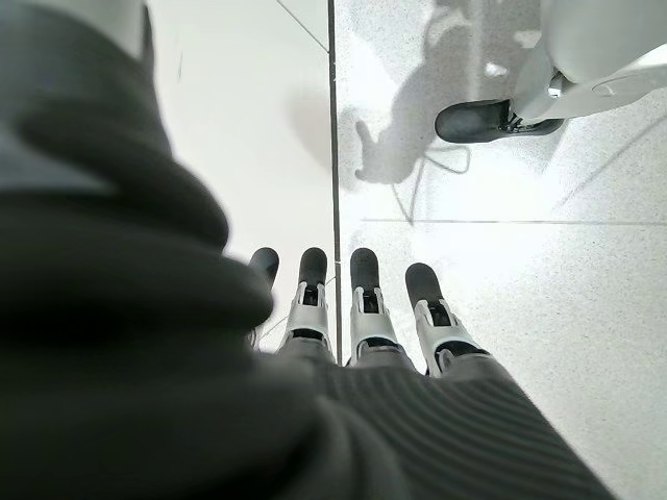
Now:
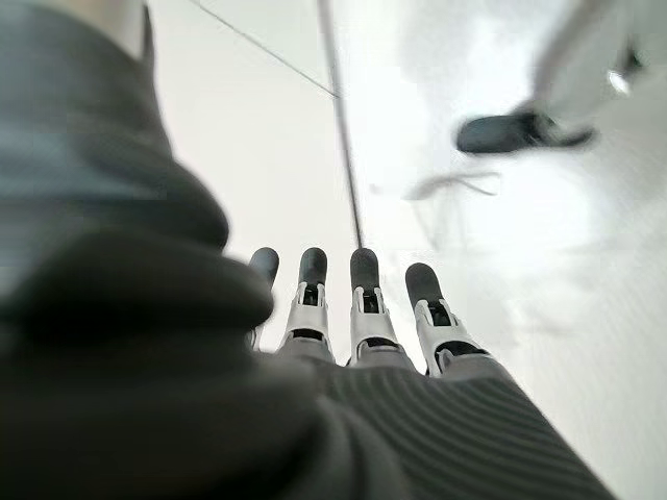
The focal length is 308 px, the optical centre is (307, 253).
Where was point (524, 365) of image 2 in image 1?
[473, 326]
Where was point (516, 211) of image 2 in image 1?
[480, 189]
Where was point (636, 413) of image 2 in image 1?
[564, 371]
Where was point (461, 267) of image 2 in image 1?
[427, 237]
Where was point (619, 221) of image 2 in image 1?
[566, 203]
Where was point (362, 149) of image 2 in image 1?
[346, 118]
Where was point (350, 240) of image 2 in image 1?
[329, 204]
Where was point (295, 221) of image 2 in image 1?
[280, 177]
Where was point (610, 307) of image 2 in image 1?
[550, 279]
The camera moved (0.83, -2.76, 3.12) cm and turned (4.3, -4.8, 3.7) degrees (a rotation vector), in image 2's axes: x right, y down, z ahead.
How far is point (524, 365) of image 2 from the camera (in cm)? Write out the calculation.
Match in image 1: (473, 326)
Lens distortion: small
Corrected for the turn = (473, 326) rotated by (-4.3, 4.8, -3.7) degrees = (517, 343)
Disparity in y = 343 - 365 = -22 px
Pixels from centre = 343 - 253 = 90 px
Depth = (focal length · move down - pixels from centre · move ahead) / disparity = (308 · (-2.76) - 90 · 3.12) / (-22) = (-850.08 - 280.8) / (-22) = -1130.88 / (-22) = 51.4 cm
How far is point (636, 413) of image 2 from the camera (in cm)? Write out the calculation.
Match in image 1: (564, 371)
Lens distortion: too large to triangulate
Estimated depth ≈ 46.0 cm
